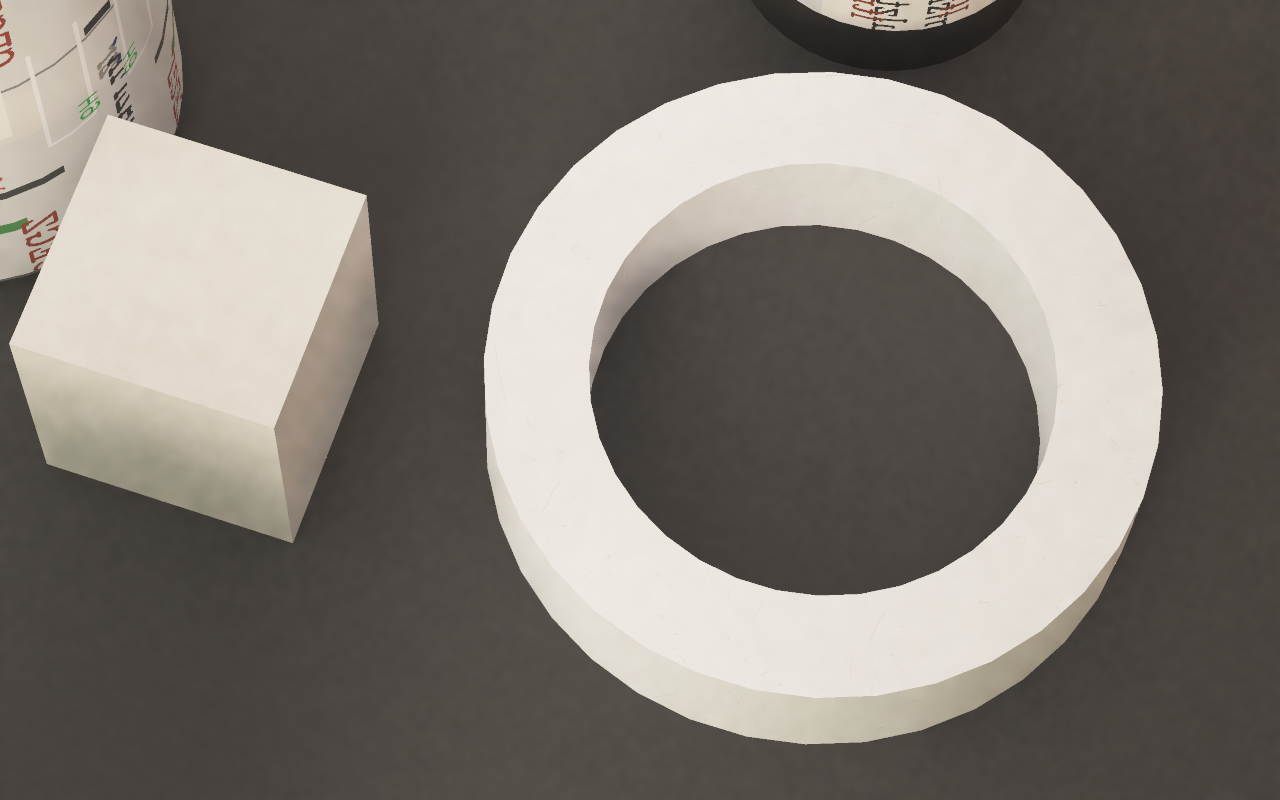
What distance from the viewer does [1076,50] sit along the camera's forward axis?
26.75 inches

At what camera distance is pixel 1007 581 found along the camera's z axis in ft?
2.02

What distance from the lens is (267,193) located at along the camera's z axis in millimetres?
609

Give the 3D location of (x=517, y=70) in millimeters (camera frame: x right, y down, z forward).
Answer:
(-21, -57, 675)

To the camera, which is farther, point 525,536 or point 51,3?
point 525,536

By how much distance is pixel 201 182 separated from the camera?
0.61 metres

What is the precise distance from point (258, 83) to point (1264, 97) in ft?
0.57

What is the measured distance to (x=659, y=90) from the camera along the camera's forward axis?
67.4cm

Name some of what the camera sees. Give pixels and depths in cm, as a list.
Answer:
- block (198, 327): 60.0 cm

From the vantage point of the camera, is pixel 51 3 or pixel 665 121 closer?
pixel 51 3

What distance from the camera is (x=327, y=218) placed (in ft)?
2.00

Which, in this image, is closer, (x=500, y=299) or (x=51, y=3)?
(x=51, y=3)

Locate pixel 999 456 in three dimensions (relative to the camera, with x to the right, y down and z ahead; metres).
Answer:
(0.060, 0.009, 0.650)

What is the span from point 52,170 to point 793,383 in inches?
5.05

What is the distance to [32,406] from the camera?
2.038 feet

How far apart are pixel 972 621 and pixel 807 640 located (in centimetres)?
2.6

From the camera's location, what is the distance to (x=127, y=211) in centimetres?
60.8
